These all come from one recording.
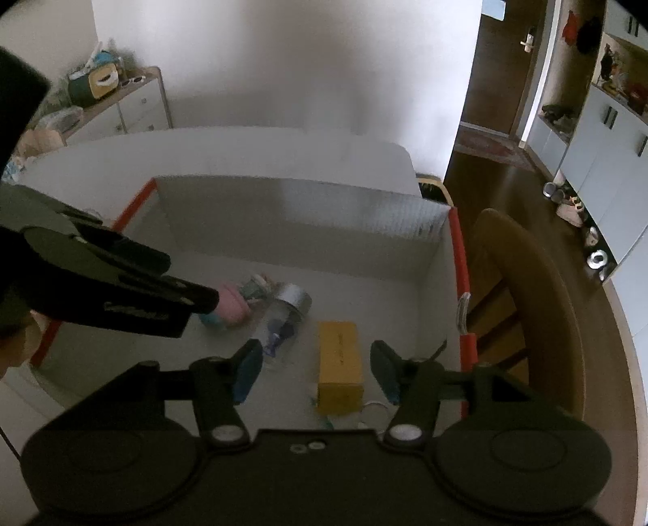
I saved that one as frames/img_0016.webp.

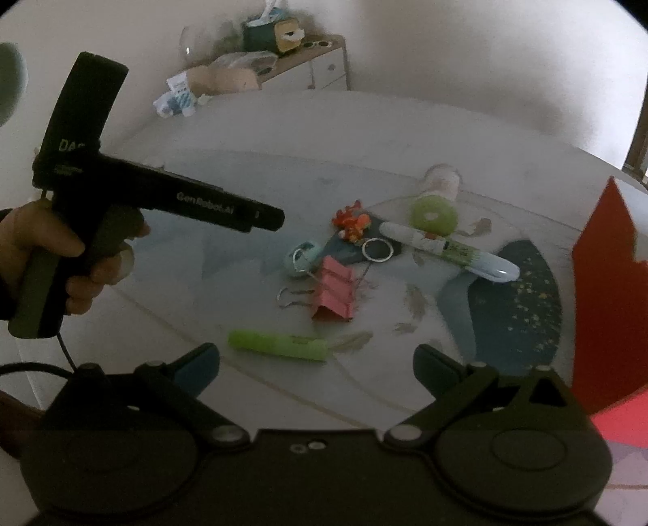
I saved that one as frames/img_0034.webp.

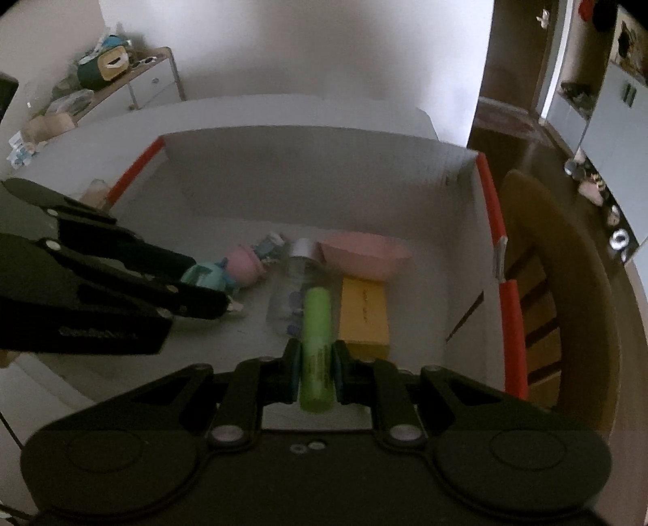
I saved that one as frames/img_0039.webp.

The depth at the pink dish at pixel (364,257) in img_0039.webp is twenty centimetres.
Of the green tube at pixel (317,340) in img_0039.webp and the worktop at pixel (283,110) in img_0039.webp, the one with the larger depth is the worktop.
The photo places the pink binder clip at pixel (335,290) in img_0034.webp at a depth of twenty-five centimetres.
